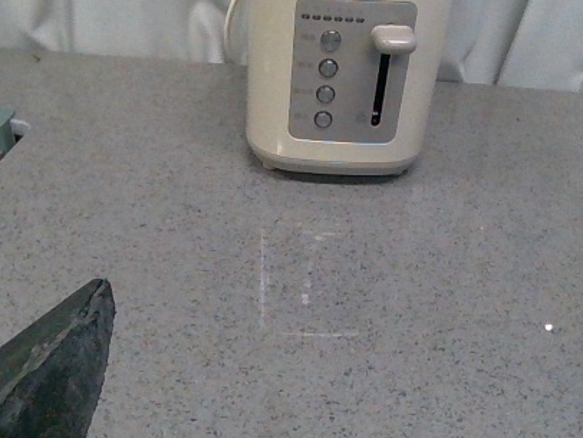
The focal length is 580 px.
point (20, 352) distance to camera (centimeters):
8
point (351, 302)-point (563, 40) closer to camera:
point (351, 302)
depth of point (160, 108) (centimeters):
59
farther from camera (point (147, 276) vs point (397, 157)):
point (397, 157)
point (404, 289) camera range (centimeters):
39
